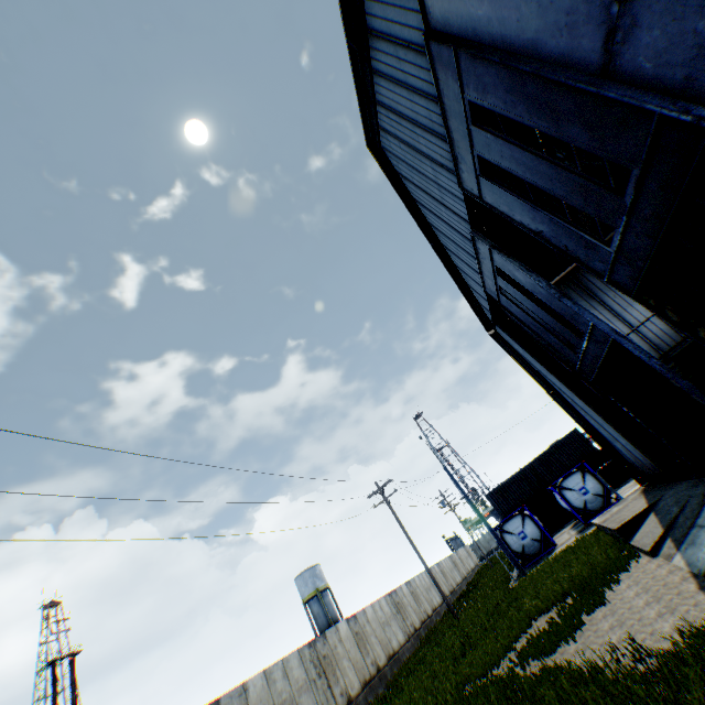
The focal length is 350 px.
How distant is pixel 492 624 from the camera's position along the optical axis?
49.3 feet

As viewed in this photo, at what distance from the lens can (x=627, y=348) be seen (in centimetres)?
1022

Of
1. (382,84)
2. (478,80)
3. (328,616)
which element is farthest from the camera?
(328,616)

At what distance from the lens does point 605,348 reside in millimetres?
11180

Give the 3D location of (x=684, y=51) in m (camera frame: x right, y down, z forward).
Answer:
(4.15, -3.77, 4.41)

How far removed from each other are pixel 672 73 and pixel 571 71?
1577mm

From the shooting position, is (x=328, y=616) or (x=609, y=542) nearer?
(x=609, y=542)

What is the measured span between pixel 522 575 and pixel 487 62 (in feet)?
83.6

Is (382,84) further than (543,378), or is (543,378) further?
(543,378)

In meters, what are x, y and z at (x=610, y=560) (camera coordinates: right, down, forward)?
(9.00, 7.23, 12.28)

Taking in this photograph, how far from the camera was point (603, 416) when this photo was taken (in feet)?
53.0

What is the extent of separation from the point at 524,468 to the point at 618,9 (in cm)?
4101

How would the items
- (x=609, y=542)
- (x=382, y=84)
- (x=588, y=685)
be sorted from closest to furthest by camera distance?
1. (x=588, y=685)
2. (x=382, y=84)
3. (x=609, y=542)

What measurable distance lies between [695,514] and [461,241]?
12.1 m

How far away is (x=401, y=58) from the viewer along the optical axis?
9.59 meters

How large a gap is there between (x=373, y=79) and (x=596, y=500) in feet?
90.0

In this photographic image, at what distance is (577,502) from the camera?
24.1 metres

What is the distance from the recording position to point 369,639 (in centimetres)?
2053

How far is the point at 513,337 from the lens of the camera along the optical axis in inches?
754

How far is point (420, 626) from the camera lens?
26.3m

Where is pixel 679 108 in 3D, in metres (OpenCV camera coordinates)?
(4.44, -3.32, 4.79)

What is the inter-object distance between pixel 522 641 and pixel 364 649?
460 inches

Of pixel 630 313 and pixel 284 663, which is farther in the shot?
pixel 630 313
